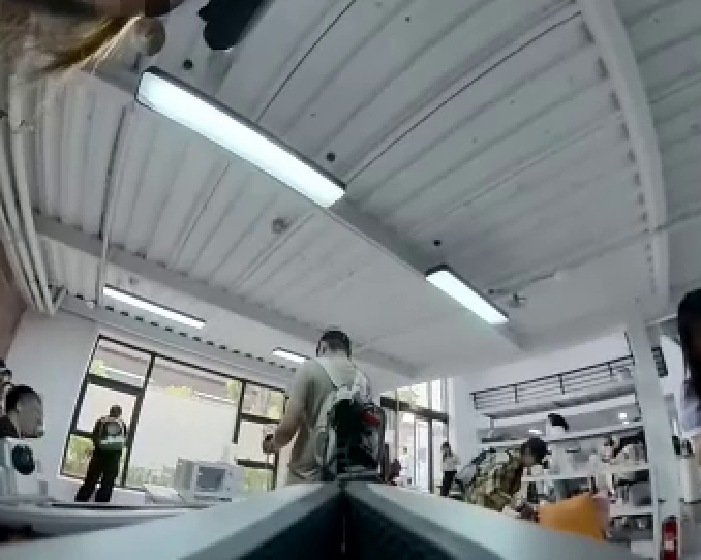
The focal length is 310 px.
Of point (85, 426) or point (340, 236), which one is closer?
point (340, 236)

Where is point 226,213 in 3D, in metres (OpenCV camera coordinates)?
(-1.048, -0.585, 2.569)

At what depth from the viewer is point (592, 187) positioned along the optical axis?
6.705 ft

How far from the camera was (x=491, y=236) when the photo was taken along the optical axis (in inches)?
102.99

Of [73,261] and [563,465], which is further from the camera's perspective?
[73,261]

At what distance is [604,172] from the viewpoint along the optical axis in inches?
75.62

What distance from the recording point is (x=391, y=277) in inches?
126.59

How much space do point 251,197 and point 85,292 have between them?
11.274 ft

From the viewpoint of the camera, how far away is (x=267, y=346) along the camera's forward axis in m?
4.980

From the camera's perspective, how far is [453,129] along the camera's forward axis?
6.136ft

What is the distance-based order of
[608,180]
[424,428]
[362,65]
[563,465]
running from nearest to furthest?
[362,65]
[608,180]
[563,465]
[424,428]

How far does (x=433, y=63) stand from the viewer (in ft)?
5.102

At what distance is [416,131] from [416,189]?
46.8 cm

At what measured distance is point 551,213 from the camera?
7.644 feet

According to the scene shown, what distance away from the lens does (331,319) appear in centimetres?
403.7

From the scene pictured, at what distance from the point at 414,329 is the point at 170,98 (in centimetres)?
363.3

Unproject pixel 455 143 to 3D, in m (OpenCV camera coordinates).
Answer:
(0.678, -0.897, 1.952)

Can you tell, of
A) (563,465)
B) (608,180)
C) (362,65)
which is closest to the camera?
(362,65)

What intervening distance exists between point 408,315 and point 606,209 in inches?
93.59

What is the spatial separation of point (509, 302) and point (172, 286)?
352.4cm

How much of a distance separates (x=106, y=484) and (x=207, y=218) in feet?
11.057

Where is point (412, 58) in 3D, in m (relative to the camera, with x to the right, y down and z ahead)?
(0.336, -1.209, 1.552)

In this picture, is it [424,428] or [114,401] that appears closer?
[114,401]
